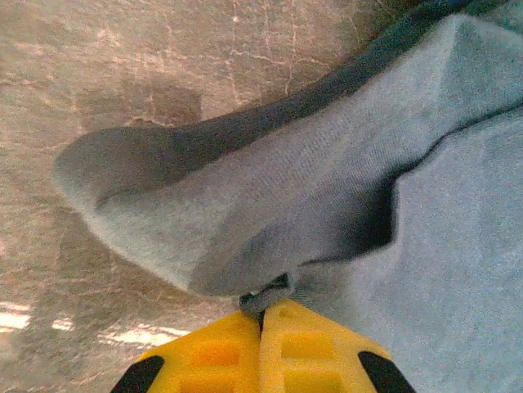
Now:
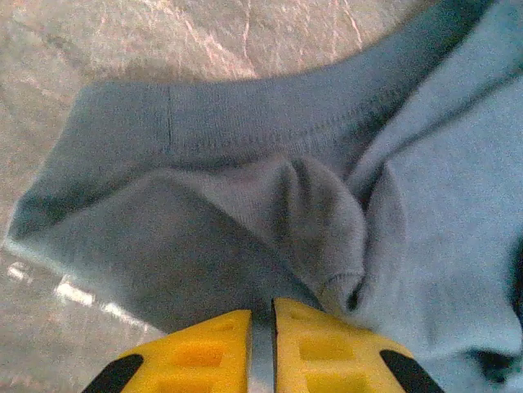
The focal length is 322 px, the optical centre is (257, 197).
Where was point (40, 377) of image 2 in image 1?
out of view
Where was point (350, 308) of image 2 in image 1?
moved
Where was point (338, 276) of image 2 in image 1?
moved
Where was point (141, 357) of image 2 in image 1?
on the gripper
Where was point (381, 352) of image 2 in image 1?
on the gripper
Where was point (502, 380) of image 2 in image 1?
out of view
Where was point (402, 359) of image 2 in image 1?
on the gripper
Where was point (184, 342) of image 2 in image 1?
on the gripper
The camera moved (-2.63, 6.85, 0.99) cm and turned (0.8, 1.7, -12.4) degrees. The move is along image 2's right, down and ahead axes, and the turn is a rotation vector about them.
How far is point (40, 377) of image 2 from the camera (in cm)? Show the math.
Same point in image 1: out of view, so can't triangulate
Estimated depth ~ 10.0 cm
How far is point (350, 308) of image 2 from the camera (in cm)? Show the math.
Same point in image 1: it moved, so can't triangulate
Estimated depth ~ 7.8 cm
